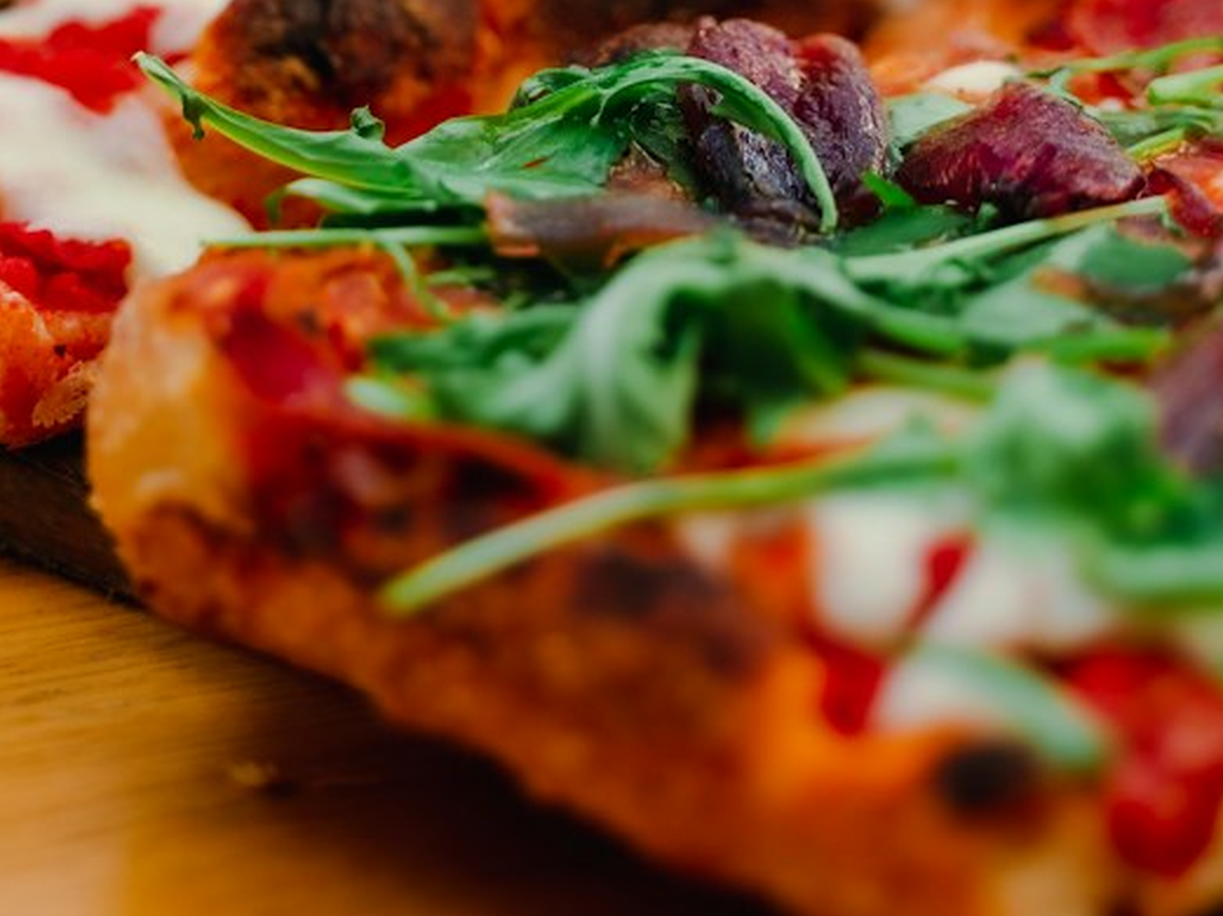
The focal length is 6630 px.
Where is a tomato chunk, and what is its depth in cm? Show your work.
Position in the image: (1163, 752)
Opposite edges: (1139, 647), (1184, 874)
Apparent size = √((1184 − 1139)² + (874 − 647)²) = 231 px
Real size ≈ 1.8 cm
Distance from the camera = focal length × real size / apparent size = 6630 × 1.8 / 231 = 51.7 cm
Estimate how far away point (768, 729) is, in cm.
50.9
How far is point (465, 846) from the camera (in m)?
0.545
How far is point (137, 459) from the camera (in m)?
0.552
